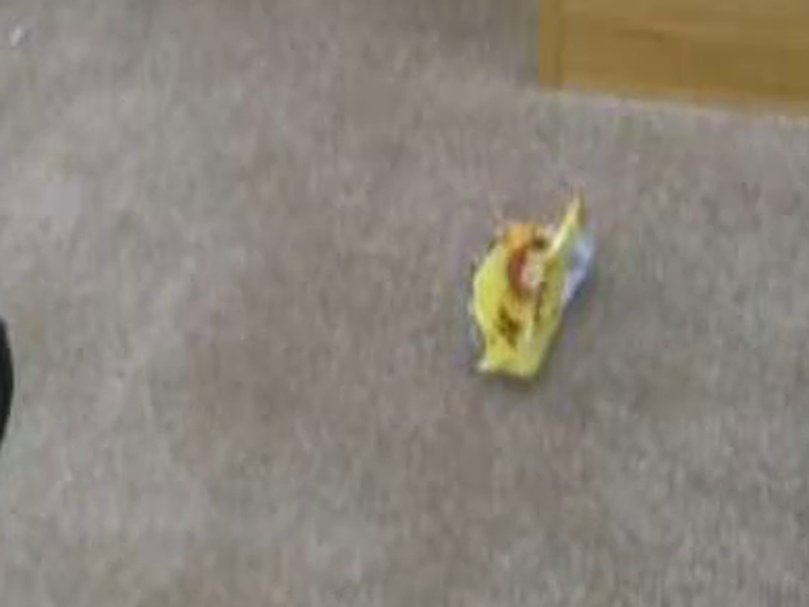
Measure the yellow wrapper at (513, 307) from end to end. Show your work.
Real size ≈ 8.9 cm
Edges: (483, 372), (554, 220)
Size in pixels = √((554 - 483)² + (372 - 220)²) = 168 px
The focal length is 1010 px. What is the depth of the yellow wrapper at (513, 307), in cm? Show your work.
Depth = focal length × real size / size in pixels = 1010 × 8.9 / 168 = 53.5 cm
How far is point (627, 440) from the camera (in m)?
0.507
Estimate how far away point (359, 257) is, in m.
0.621
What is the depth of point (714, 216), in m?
0.591
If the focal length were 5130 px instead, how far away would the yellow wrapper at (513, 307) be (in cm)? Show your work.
Depth = focal length × real size / size in pixels = 5130 × 8.9 / 168 = 271.8 cm
